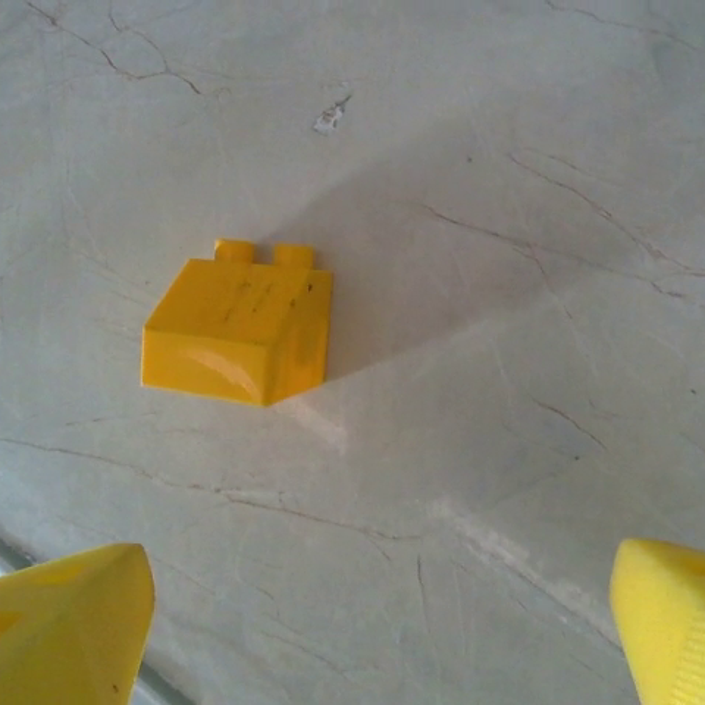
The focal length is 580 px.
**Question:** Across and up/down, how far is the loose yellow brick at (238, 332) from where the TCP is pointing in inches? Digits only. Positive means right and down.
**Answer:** (-1.1, -0.9)

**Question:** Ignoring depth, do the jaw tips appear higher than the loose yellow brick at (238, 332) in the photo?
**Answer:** no

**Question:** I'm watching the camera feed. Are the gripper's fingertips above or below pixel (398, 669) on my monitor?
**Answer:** above

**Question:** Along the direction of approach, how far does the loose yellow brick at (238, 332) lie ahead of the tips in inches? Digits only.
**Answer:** 1.6

